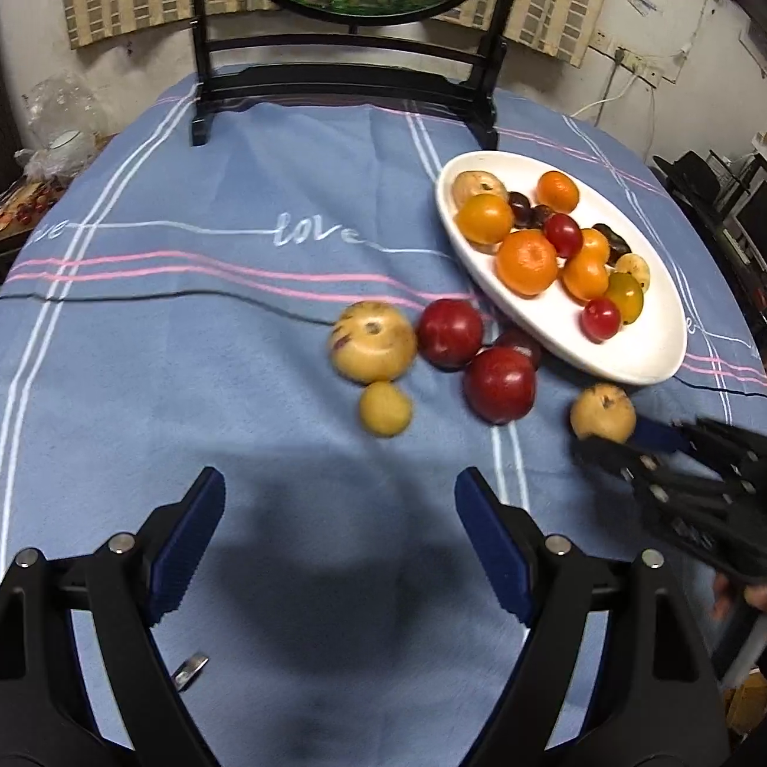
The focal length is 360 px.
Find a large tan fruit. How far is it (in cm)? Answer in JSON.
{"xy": [374, 341], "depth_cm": 17.9}
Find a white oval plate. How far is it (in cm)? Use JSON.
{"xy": [633, 348], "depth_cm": 21.7}
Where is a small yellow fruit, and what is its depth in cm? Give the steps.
Pixel: (385, 408)
Opposite edges: (386, 382), (386, 437)
Apparent span = 437 − 382 = 55 px
Physical span ≈ 2.7 cm
Distance = focal length × physical span / apparent span = 360 × 2.7 / 55 = 17.7 cm
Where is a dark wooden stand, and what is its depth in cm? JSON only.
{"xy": [344, 88], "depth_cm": 33.5}
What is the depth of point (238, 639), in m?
0.13
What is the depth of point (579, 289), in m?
0.22
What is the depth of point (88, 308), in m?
0.20
